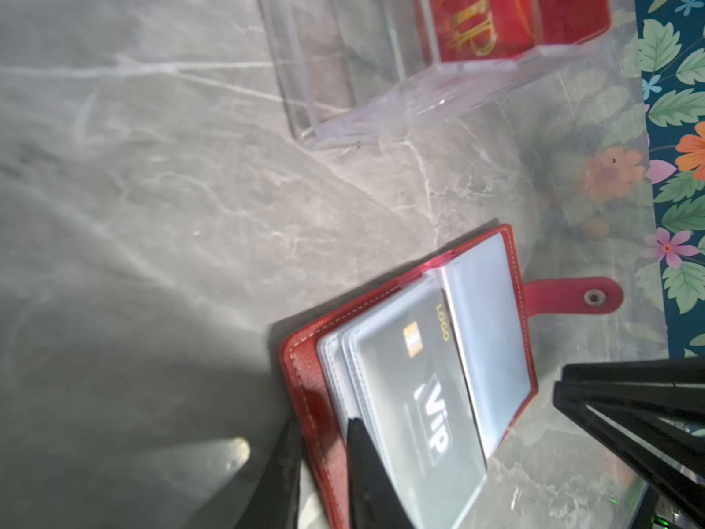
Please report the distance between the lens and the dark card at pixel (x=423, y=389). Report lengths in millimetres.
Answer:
From the lens, the dark card at pixel (x=423, y=389) is about 125 millimetres away.
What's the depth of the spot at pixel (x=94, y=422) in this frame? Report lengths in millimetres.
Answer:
From the lens, the spot at pixel (x=94, y=422) is about 65 millimetres away.
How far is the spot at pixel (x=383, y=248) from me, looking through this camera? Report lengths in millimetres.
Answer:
The spot at pixel (x=383, y=248) lies at roughly 128 millimetres from the camera.
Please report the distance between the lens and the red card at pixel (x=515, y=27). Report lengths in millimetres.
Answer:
The red card at pixel (x=515, y=27) has a depth from the camera of 106 millimetres.
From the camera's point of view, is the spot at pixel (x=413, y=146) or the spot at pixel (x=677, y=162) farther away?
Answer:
Of the spot at pixel (x=677, y=162) and the spot at pixel (x=413, y=146), the one with the larger depth is the spot at pixel (x=677, y=162).
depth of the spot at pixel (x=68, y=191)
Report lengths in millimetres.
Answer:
Relative to the camera, the spot at pixel (x=68, y=191) sits at a depth of 65 millimetres.
